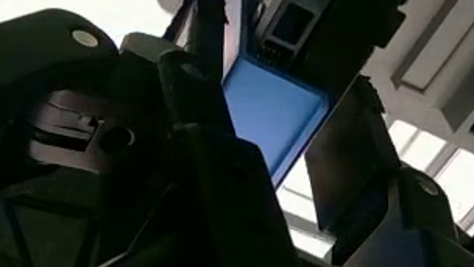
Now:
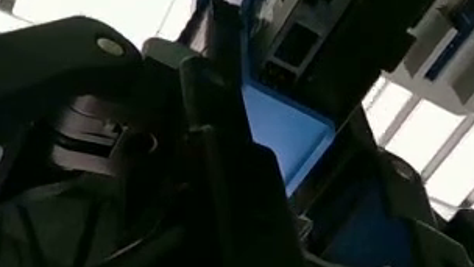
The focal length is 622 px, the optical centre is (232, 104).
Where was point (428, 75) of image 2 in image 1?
[473, 129]
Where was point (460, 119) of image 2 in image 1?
out of view
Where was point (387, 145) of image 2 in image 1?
hidden
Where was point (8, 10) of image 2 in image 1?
out of view
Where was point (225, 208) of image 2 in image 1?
on the gripper
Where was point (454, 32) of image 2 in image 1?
out of view
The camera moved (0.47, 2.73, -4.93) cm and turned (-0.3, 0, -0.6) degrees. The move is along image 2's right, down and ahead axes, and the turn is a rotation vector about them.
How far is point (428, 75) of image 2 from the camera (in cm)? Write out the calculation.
Same point in image 1: (473, 129)
Lens distortion: small
Corrected for the turn = (473, 129) rotated by (0.3, 0, 0.6) degrees = (473, 128)
Disparity in y = 128 - 75 = 53 px
Pixels from centre = 128 - 104 = 24 px
Depth = (focal length · move down - pixels from centre · move ahead) / disparity = (622 · 2.73 - 24 · (-4.93)) / 53 = (1698.06 - (-118.32)) / 53 = 1816.38 / 53 = 34.3 cm
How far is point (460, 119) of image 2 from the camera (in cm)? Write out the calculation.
Same point in image 1: out of view, so can't triangulate
Depth ≈ 38.4 cm
